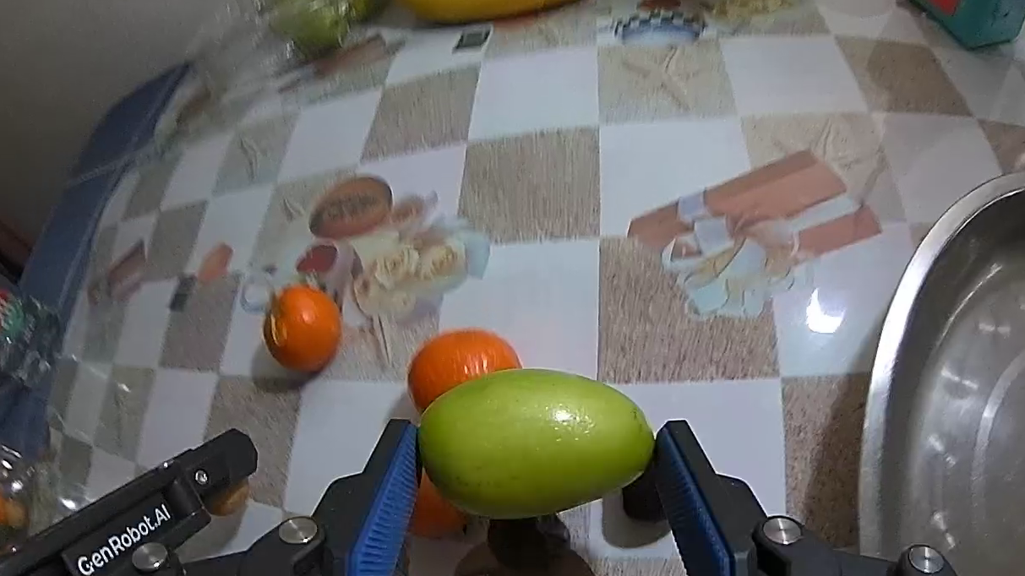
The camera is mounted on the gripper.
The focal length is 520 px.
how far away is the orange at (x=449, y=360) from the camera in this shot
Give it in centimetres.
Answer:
Approximately 16.7 cm.
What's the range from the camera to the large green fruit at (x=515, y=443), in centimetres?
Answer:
Approximately 10.4 cm.
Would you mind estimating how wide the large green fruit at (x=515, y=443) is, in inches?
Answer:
Approximately 1.3 in.
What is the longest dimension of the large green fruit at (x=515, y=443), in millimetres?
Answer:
Approximately 49 mm.
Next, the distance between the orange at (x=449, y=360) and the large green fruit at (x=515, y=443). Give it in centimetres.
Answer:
Approximately 6.8 cm.
